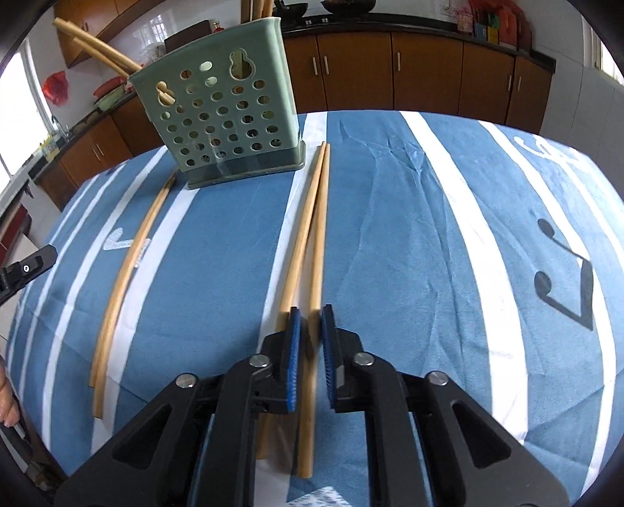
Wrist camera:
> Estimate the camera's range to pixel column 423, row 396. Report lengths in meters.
Maybe 0.062 meters.
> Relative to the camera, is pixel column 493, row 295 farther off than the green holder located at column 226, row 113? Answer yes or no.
No
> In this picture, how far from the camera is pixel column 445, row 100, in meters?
It's 0.995 meters away.
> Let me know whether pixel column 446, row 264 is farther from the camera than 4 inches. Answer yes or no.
Yes
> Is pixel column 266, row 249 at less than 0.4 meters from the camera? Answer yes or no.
Yes
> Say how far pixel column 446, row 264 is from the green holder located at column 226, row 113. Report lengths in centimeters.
roughly 19.7 centimeters
